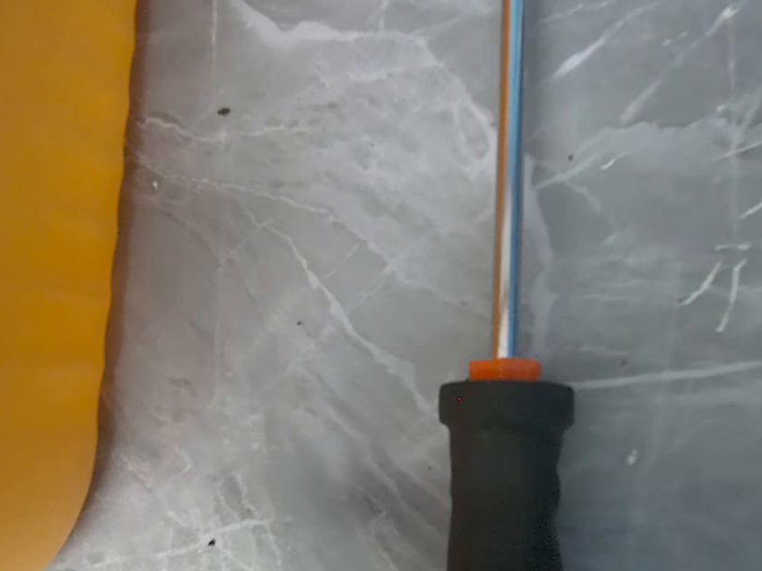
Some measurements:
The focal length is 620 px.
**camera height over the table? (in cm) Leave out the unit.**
12.9

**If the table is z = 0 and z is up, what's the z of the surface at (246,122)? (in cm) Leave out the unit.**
0.0

